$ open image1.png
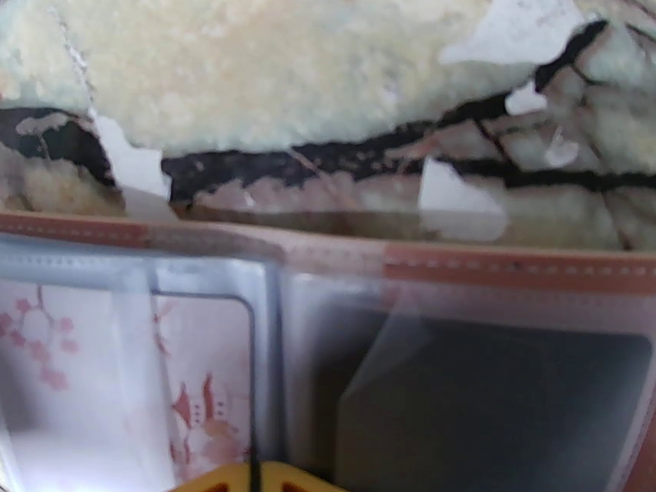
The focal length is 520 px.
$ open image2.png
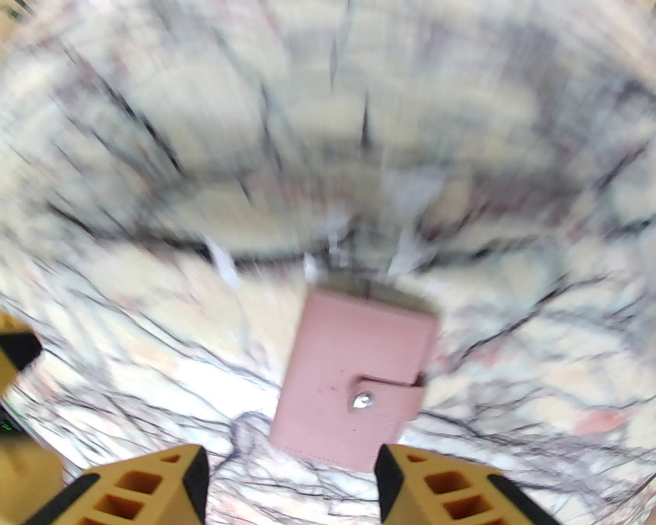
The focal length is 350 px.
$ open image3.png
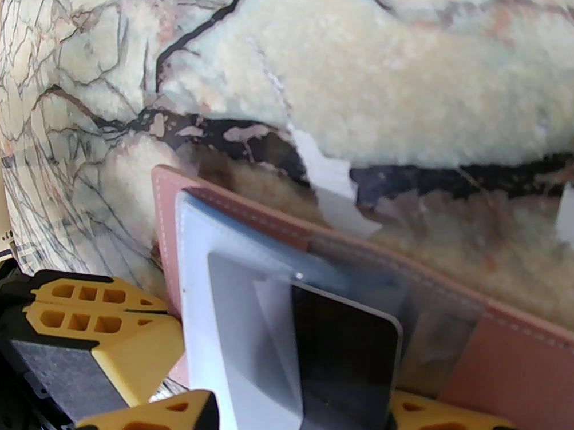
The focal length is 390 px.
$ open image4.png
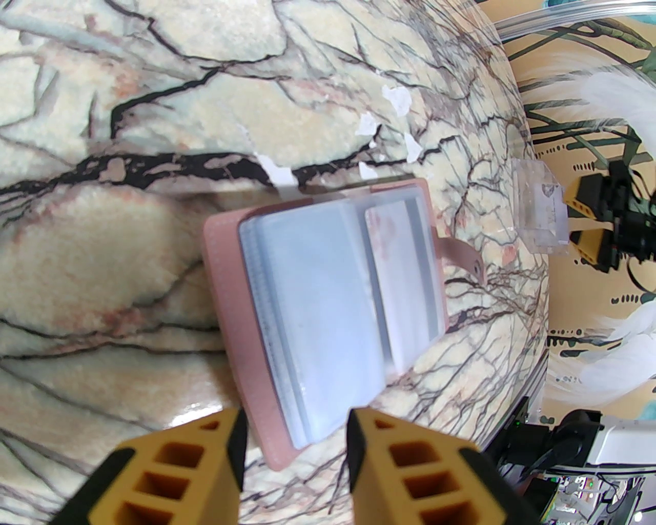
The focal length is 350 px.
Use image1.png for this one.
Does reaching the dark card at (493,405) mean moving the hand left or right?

The lateral correction needed for the dark card at (493,405) is to the right.

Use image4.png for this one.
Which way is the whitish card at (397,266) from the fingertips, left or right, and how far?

To line the gripper up with the whitish card at (397,266), it needs to move 6.2 cm right.

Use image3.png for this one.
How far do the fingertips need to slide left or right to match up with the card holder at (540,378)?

The lateral offset of the card holder at (540,378) from the gripper fingertips is 4.8 cm right.

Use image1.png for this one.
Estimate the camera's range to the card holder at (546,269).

In camera coordinates, the card holder at (546,269) has a depth of 6.6 cm.

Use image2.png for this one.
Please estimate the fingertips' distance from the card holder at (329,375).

The card holder at (329,375) sits 11.2 cm from the gripper's fingertips.

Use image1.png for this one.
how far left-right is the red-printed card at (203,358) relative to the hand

Laterally, the red-printed card at (203,358) lies away from the gripper tips by 1.2 cm left.

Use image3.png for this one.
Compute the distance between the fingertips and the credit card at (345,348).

The distance separating the credit card at (345,348) from the fingertips is 2.0 cm.

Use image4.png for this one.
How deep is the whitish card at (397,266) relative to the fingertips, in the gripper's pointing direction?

The whitish card at (397,266) lies ahead of the gripper tips, along the gripper axis, by 9.3 cm.

